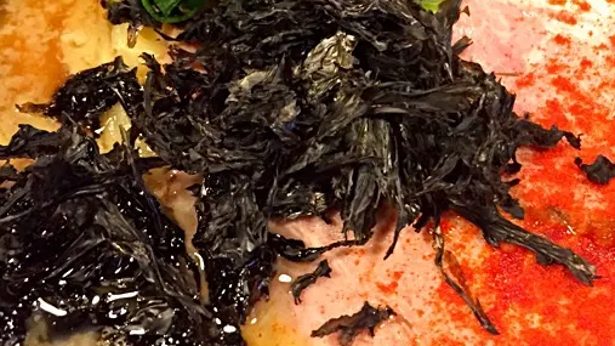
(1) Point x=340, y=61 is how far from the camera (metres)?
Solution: 0.235 m
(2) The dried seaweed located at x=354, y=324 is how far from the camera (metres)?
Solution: 0.221 m
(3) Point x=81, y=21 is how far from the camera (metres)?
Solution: 0.264 m
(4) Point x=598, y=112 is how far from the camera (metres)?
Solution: 0.247 m
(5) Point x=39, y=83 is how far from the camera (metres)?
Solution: 0.256 m
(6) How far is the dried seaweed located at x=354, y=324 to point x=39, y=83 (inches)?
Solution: 3.1 in
